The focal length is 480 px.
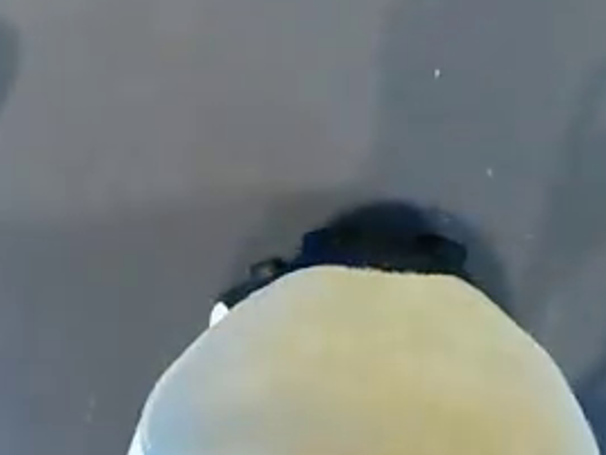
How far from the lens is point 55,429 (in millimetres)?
149

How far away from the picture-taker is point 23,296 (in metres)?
0.156

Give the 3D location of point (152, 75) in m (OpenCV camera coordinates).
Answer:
(-0.056, -0.054, 0.160)

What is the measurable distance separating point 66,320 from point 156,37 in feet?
0.353

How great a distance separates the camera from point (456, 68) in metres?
0.148

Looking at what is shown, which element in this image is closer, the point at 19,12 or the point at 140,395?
the point at 140,395

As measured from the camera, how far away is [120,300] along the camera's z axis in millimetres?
151

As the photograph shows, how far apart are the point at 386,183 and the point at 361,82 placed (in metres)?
0.035

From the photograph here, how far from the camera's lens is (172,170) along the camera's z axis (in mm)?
154

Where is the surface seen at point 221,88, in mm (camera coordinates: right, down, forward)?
(-29, -47, 156)

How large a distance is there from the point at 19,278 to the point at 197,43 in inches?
4.33

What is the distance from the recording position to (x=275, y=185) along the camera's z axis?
15.0cm

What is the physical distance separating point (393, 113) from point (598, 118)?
75 mm

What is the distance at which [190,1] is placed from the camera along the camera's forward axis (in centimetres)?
16.2

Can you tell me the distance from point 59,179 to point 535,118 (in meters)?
0.171

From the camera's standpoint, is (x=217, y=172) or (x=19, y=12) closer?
(x=217, y=172)

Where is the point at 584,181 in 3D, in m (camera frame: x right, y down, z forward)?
(0.094, -0.015, 0.139)

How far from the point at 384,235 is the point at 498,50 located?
0.254 feet

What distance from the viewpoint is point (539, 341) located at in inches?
5.34

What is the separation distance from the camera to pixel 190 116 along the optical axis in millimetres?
156
